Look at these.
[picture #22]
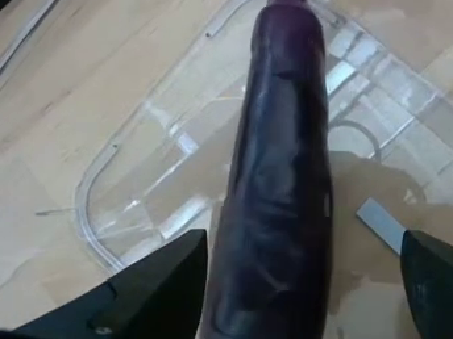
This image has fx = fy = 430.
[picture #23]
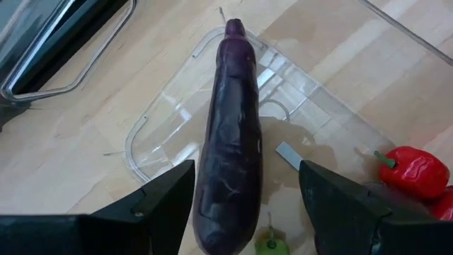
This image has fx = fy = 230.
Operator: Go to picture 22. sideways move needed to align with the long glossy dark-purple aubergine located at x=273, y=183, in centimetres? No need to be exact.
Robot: left by 1 cm
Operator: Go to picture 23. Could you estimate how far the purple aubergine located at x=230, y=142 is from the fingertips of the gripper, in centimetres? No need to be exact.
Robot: 2 cm
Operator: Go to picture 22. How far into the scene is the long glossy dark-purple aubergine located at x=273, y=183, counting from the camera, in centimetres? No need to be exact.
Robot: 12 cm
